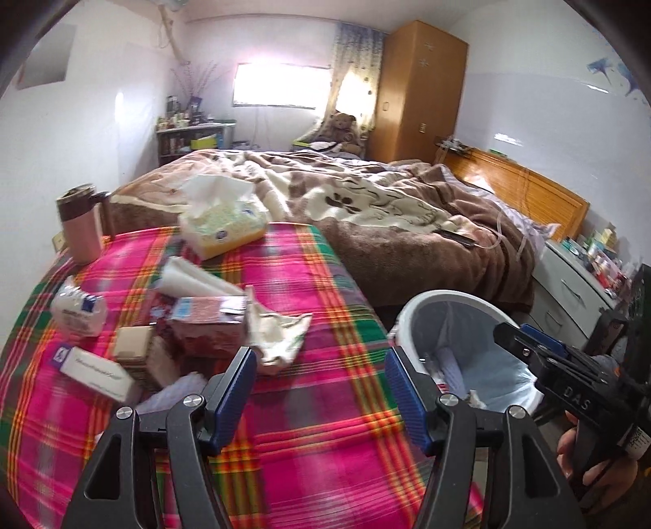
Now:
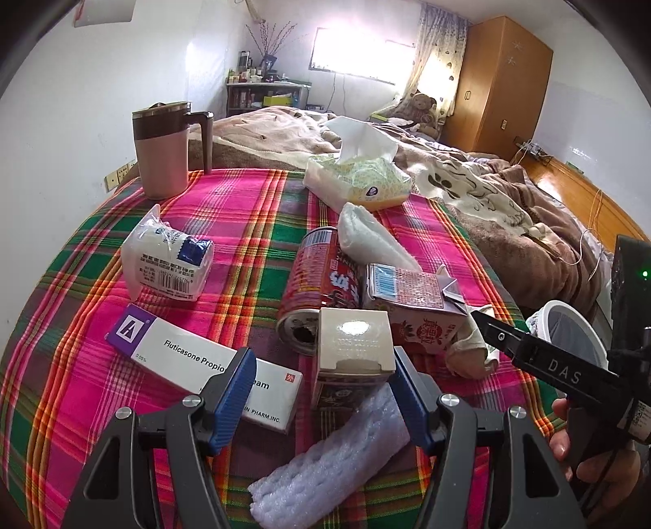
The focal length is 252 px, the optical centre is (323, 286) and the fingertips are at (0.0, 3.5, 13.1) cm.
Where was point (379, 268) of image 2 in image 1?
[183, 300]
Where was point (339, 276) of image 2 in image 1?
[157, 309]
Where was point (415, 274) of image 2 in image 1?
[208, 299]
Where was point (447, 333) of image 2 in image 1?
[235, 339]
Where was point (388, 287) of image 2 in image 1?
[184, 312]
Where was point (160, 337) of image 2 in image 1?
[74, 357]
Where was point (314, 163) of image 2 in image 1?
[182, 220]
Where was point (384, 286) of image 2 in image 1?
[182, 311]
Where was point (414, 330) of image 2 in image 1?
[214, 339]
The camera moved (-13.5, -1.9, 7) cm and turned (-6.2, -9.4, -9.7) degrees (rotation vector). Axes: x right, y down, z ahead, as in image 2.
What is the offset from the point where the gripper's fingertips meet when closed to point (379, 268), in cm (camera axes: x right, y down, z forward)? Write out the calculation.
Match in image 1: (183, 300)
Lens distortion: too large to triangulate
Depth by eye ~ 16.4 cm
Right of the camera ~ 3.8 cm
Down from the camera ~ -1.2 cm
From the fingertips = (right, down, depth) - fingertips = (3.8, -1.2, 16.4) - (0.0, 3.5, 13.1) = (3.8, -4.7, 3.3) cm
Between the fingers? no
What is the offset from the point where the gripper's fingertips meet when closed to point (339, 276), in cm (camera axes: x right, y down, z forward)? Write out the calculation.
Match in image 1: (157, 309)
Lens distortion: too large to triangulate
Depth by eye ~ 15.3 cm
Right of the camera = (x - centre x) * depth / focal length = (339 - 323) * 15.3 / 252 = 1.0 cm
Down from the camera = (y - centre y) * depth / focal length = (276 - 286) * 15.3 / 252 = -0.6 cm
From the fingertips = (right, down, depth) - fingertips = (1.0, -0.6, 15.3) - (0.0, 3.5, 13.1) = (1.0, -4.1, 2.2) cm
Between the fingers? no
